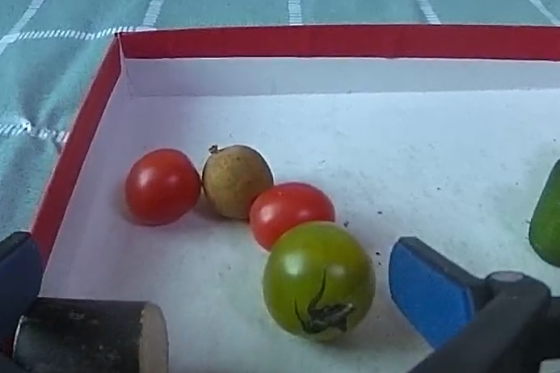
the green tomato physical width: 32 millimeters
range to the green tomato: 158 millimeters
